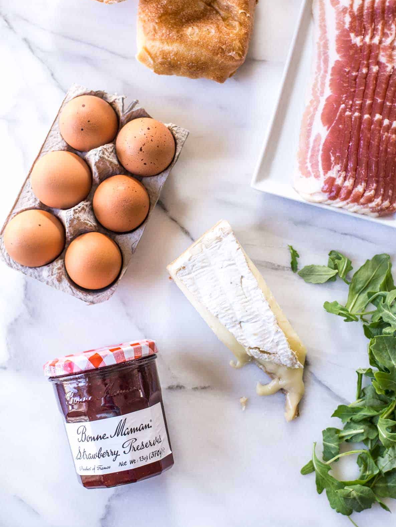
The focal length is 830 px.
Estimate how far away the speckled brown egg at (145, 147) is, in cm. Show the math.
Endpoints: (115, 146), (175, 146)
Physical size ≈ 4.6 cm
Size in the image = 175 - 115 = 60 px
Depth = focal length * physical size / size in the image = 830 * 4.6 / 60 = 63.6 cm
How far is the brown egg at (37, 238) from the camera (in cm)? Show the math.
Endpoints: (2, 238), (65, 238)
Physical size ≈ 4.7 cm
Size in the image = 65 - 2 = 63 px
Depth = focal length * physical size / size in the image = 830 * 4.7 / 63 = 61.9 cm
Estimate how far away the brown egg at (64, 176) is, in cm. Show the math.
Endpoints: (29, 180), (91, 180)
Physical size ≈ 4.7 cm
Size in the image = 91 - 29 = 62 px
Depth = focal length * physical size / size in the image = 830 * 4.7 / 62 = 62.9 cm
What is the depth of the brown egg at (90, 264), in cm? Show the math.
Endpoints: (93, 231), (93, 290)
Physical size ≈ 4.4 cm
Size in the image = 290 - 231 = 59 px
Depth = focal length * physical size / size in the image = 830 * 4.4 / 59 = 61.9 cm
